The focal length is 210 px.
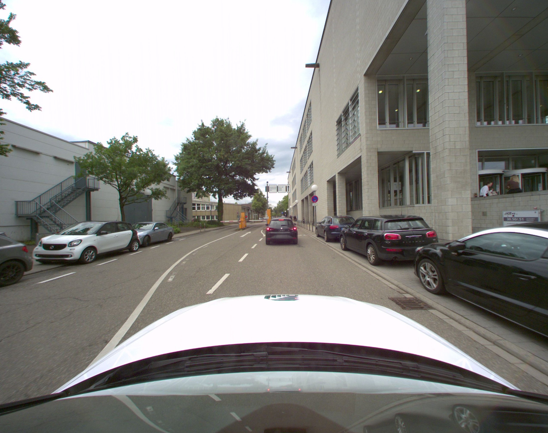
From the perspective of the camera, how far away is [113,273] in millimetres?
6202

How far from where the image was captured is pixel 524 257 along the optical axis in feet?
7.94

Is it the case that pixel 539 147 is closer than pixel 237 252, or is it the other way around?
pixel 237 252

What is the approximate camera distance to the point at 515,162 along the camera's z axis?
43.8ft

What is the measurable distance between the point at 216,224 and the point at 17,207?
2248 centimetres

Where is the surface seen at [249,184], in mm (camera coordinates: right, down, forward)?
(-4517, -5842, 38677)

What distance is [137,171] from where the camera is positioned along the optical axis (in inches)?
603

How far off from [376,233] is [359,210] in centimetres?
1400

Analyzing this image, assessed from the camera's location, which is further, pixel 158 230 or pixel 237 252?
pixel 158 230

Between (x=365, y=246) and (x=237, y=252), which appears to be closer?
(x=365, y=246)

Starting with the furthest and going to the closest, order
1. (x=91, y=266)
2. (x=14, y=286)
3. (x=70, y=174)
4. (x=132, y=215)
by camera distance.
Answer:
(x=132, y=215), (x=70, y=174), (x=91, y=266), (x=14, y=286)

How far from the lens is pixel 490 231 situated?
287 cm

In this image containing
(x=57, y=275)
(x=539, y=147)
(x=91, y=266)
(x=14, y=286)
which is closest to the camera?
(x=14, y=286)

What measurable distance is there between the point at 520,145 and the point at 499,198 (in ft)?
14.5

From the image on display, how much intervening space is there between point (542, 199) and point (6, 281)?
17579 millimetres

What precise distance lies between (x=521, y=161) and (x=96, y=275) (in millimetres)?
26160

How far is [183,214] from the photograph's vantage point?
3636 centimetres

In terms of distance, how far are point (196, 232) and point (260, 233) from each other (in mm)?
9151

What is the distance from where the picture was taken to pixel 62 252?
291 inches

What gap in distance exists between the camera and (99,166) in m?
14.5

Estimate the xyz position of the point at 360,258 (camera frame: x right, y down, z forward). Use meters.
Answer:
(3.01, 1.43, 7.12)

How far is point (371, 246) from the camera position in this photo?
19.7 ft

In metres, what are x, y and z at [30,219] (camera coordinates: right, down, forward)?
(-16.48, 0.21, 14.48)
